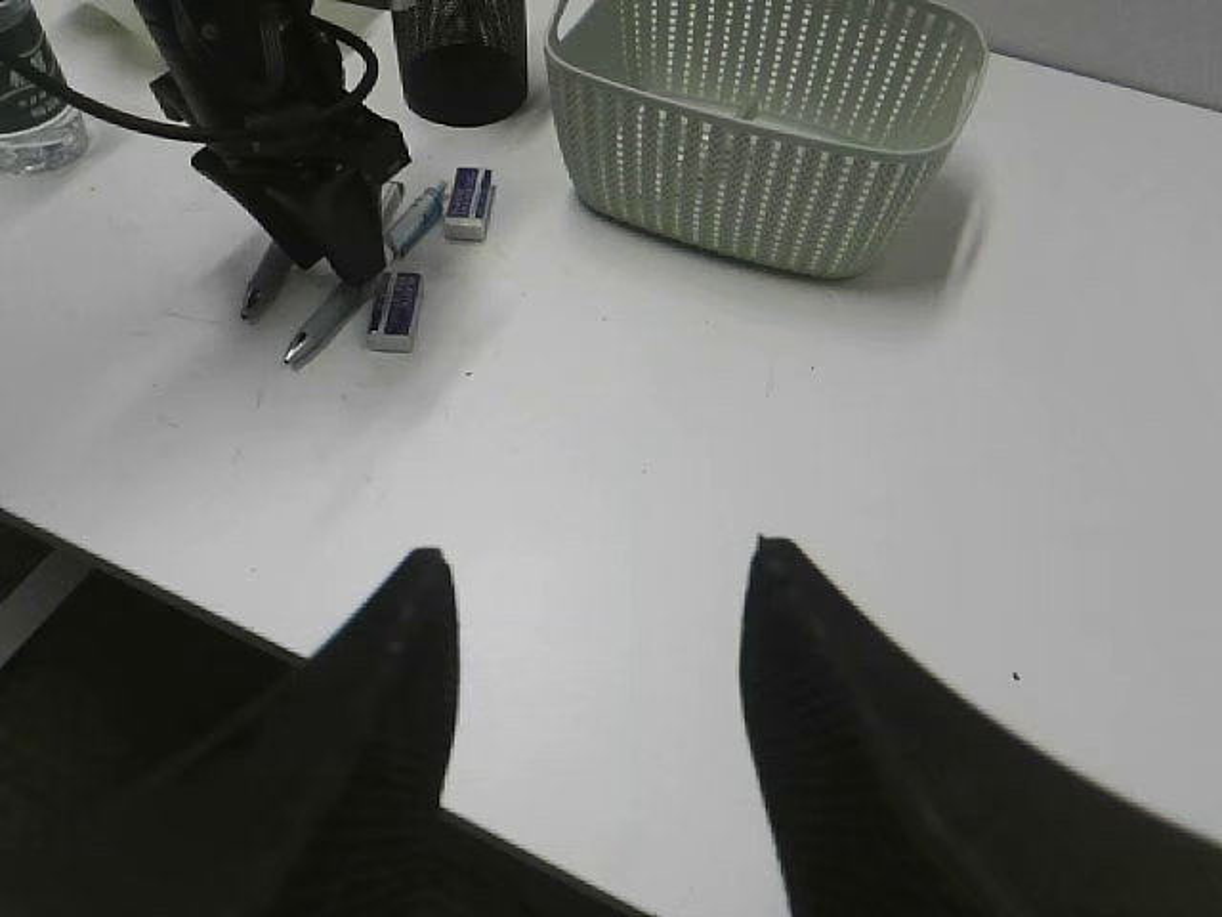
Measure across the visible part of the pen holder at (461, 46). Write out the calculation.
Real span ≈ 7.3 cm
Edge pixels: (400, 63), (526, 63)
Span in pixels = 526 - 400 = 126 px
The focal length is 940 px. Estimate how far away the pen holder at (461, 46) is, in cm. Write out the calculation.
Distance = focal length × real span / span in pixels = 940 × 7.3 / 126 = 54.5 cm
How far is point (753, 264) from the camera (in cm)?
49.3
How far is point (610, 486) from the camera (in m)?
0.406
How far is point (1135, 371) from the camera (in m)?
0.454
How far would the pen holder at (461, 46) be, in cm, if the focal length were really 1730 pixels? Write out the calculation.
Distance = focal length × real span / span in pixels = 1730 × 7.3 / 126 = 100.2 cm
